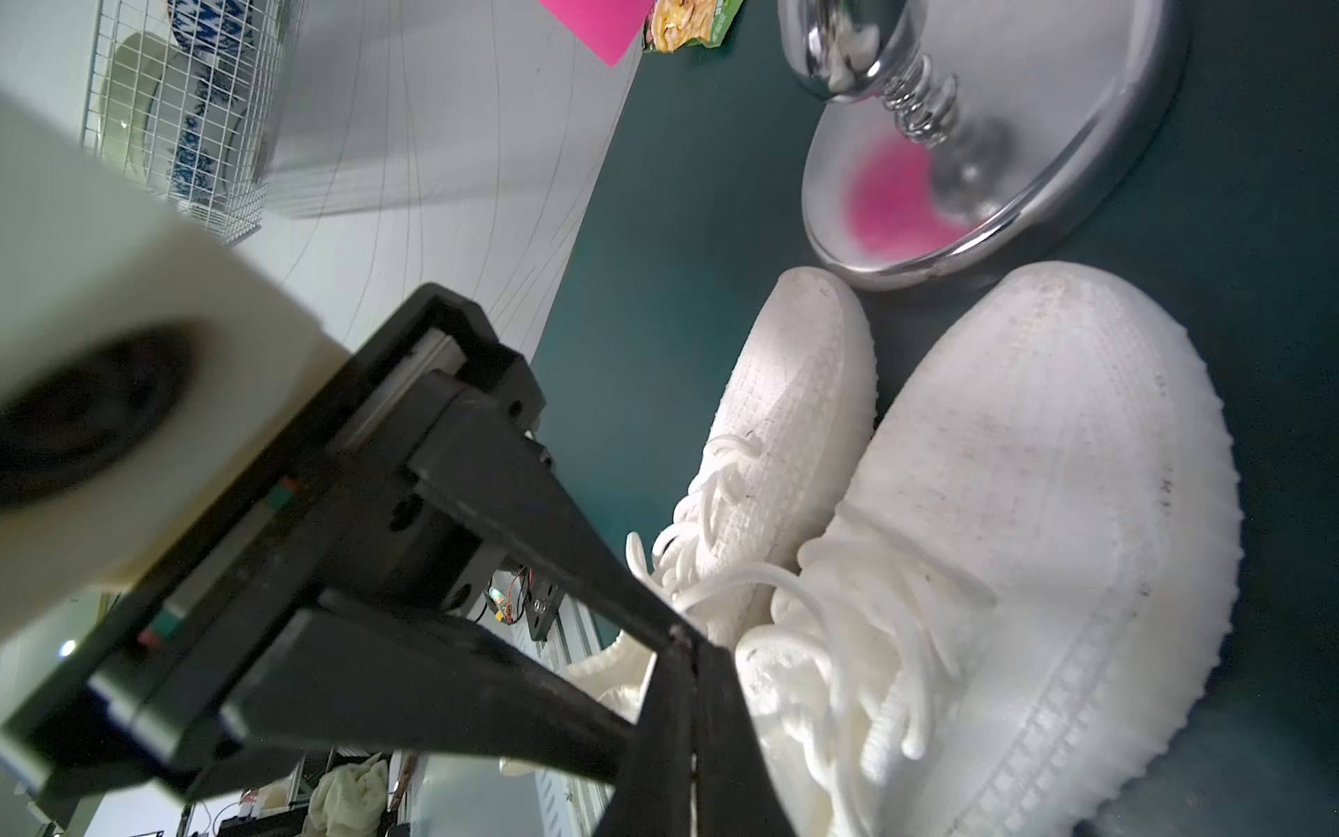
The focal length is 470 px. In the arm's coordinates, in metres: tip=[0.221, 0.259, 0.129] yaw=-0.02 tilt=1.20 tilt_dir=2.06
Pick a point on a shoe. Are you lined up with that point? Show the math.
Shoe: at (992, 660)
Spot straight below the gripper: (824, 680)
Error right in the image ≈ 0.031 m
Error up in the image ≈ 0.005 m
Image right, in the arm's axes = (cos(yaw), sin(yaw)) = (cos(-0.02), sin(-0.02)) = (1.000, -0.020)
Image up, in the arm's axes = (-sin(yaw), cos(yaw)) = (0.020, 1.000)
Move = error right × image right + error up × image up = 0.031 × (1.000, -0.020) + 0.005 × (0.020, 1.000) = (0.031, 0.004) m
Target = tip + move = (0.221, 0.259) + (0.031, 0.004) = (0.252, 0.263) m
Length of the move = √(0.031² + 0.004²) = 0.031 m
Lined up (within 0.02 m)? 0.031 ≥ 0.02, so no
